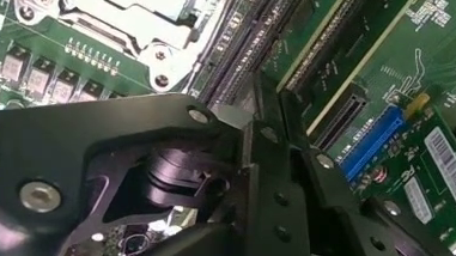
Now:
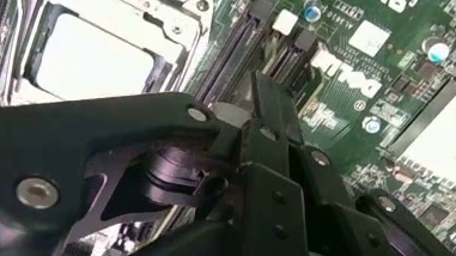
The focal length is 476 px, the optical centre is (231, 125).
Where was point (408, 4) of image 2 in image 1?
out of view
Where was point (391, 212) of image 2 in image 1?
on the gripper
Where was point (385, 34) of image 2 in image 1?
out of view
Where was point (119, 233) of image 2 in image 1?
hidden
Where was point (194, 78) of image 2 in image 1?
out of view
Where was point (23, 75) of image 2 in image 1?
out of view
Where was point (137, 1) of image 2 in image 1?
out of view
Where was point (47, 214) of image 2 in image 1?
on the gripper
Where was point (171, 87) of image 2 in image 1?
out of view
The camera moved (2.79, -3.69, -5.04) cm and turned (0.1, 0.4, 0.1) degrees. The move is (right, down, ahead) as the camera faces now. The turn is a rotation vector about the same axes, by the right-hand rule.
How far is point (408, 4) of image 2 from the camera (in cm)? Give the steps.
Match in image 1: out of view, so can't triangulate
Depth ≈ 18.8 cm
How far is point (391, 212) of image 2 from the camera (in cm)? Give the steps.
Match in image 1: it moves with the camera, so can't triangulate
Depth ≈ 11.9 cm
